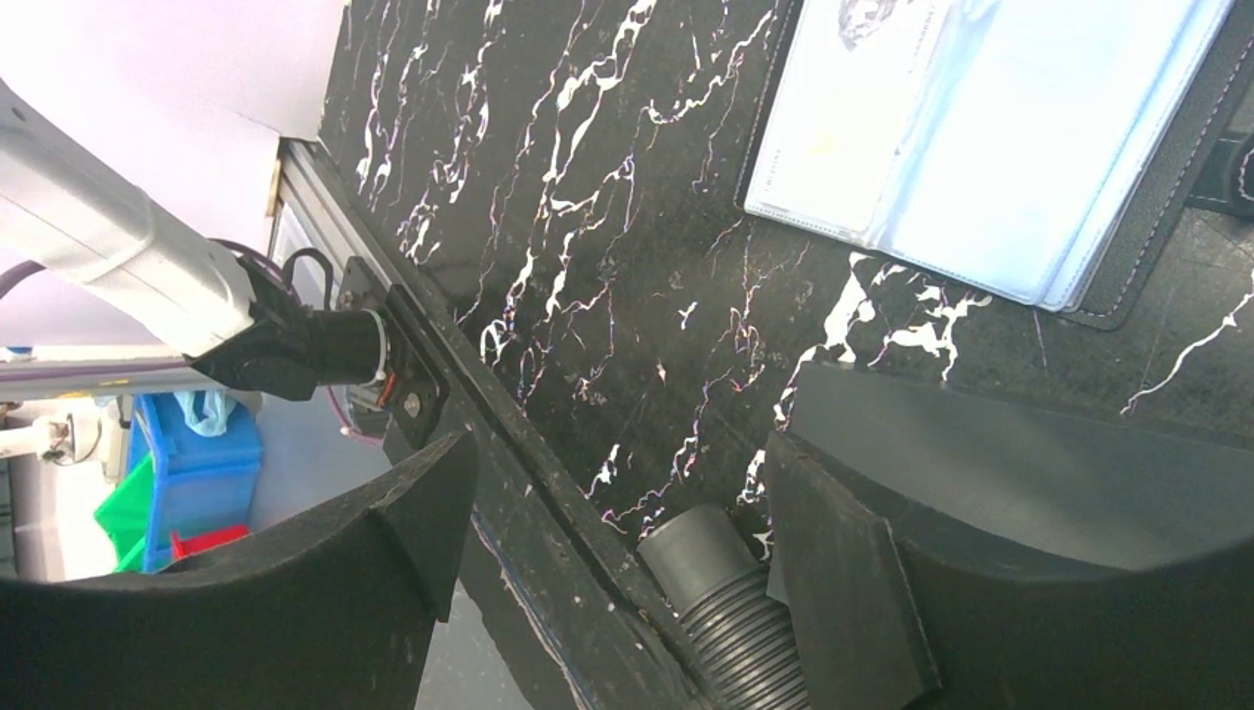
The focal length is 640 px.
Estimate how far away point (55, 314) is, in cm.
67.1
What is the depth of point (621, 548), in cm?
36.2
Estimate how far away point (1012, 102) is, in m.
0.208
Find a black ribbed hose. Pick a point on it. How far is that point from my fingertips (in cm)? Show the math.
Where the fingertips would meet: at (619, 443), depth ≈ 14.9 cm
Black ribbed hose: at (707, 570), depth ≈ 27.6 cm
Forward = object depth - fingertip depth = 27.6 - 14.9 = 12.7 cm
Right of the fingertips ≈ 3.6 cm
Down from the fingertips ≈ 7.1 cm
Straight-line distance = sqrt(forward^2 + right^2 + down^2) = sqrt(12.7^2 + 3.6^2 + 7.1^2) = 15.0 cm
